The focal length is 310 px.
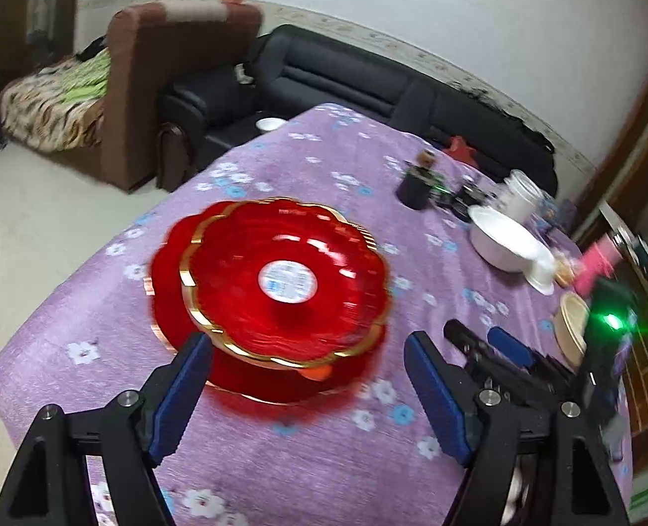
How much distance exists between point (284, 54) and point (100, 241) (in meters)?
1.28

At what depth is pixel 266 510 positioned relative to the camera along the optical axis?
15.6cm

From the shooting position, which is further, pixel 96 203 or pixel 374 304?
pixel 96 203

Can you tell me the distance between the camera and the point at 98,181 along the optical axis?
1.25 metres

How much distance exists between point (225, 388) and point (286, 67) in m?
1.61

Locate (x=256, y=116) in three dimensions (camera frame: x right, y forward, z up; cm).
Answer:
(-32.7, 135.8, 71.9)

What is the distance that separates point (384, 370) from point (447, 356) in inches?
3.41

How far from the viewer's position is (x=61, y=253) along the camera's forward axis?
0.95 m

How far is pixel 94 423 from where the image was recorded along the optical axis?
2.33 inches

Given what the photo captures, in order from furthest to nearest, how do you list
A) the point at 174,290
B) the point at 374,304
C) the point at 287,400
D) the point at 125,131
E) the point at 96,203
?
the point at 96,203 > the point at 125,131 > the point at 374,304 > the point at 174,290 > the point at 287,400

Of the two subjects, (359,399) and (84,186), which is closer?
(359,399)

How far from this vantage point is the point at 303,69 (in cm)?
135.0

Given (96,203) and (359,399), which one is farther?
(96,203)

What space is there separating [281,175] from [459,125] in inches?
51.40

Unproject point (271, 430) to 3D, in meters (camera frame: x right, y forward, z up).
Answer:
(-0.037, 0.201, -0.125)

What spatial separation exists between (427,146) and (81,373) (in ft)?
2.63

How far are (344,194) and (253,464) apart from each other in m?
0.37

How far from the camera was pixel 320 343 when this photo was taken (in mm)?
217

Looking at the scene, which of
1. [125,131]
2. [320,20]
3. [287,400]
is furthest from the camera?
[320,20]

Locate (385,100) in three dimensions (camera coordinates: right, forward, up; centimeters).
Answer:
(31.5, 135.2, 80.4)

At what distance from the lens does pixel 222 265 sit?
0.24 meters

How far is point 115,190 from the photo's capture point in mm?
1259

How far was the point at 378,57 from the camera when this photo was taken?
1312 mm
